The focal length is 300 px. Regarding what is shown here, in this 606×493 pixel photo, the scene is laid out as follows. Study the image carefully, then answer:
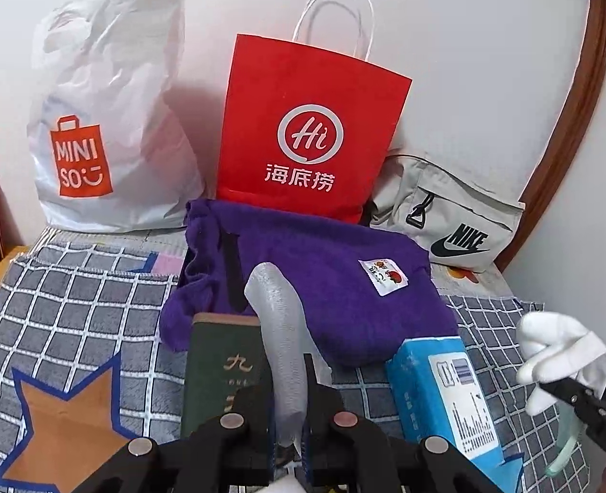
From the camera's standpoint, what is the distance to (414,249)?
44.5 cm

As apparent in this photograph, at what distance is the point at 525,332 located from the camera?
6.42 inches

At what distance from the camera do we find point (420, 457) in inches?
2.21

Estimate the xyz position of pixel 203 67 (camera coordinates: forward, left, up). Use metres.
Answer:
(0.375, 0.145, 0.281)

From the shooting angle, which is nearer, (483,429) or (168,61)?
(483,429)

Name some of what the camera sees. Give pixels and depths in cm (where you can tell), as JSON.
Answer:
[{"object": "blue box", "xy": [448, 401], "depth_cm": 22.3}, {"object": "thin white foam sheet", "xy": [278, 338]}, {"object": "dark green book", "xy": [220, 377], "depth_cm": 18.9}, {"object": "checked blanket", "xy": [64, 300], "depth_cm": 25.1}, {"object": "red paper bag", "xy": [309, 132], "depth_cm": 36.2}, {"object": "white Miniso bag", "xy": [108, 113], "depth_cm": 22.8}]

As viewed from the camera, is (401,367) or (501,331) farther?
(501,331)

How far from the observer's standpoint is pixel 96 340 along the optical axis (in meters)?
0.232

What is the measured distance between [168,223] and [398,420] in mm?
368

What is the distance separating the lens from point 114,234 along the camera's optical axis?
1.133ft

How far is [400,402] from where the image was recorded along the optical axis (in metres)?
0.263

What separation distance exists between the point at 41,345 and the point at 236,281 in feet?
0.790

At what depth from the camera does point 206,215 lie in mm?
371

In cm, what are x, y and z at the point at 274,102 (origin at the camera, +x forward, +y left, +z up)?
(33.4, 3.2, 17.9)

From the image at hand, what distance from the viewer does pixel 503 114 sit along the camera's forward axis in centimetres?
47.6

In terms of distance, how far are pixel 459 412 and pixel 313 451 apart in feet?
0.767

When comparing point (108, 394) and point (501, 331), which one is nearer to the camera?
point (108, 394)

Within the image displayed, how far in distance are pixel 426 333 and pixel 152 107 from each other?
406 millimetres
